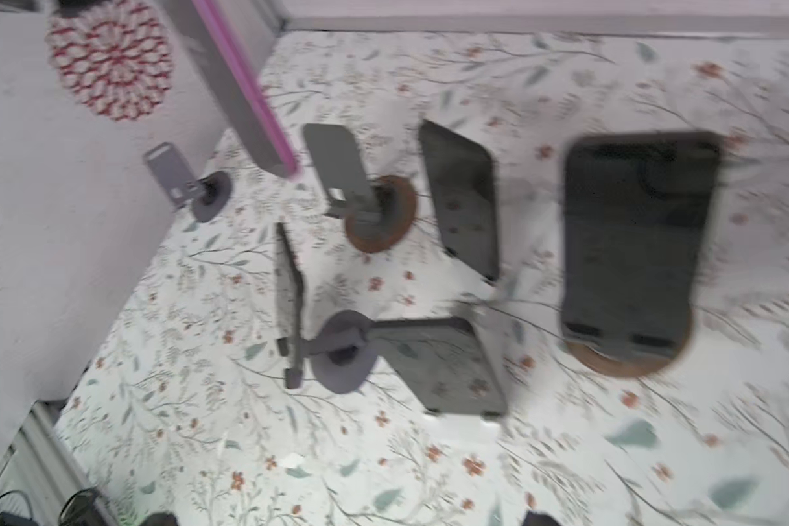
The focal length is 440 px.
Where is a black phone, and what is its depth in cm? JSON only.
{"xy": [638, 181], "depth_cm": 22.3}
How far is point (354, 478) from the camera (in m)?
0.411
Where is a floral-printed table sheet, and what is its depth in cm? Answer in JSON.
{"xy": [759, 482], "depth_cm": 28.4}
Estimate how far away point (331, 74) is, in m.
0.642
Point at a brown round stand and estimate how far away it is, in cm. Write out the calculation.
Location: (378, 235)
Edge pixels: (357, 248), (410, 183)
Size in the image = √((410 - 357)² + (248 - 183)²) = 84 px
Physical size ≈ 9.1 cm
Depth = focal length · physical size / size in the image = 440 · 9.1 / 84 = 47.7 cm
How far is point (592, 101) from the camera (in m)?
0.433
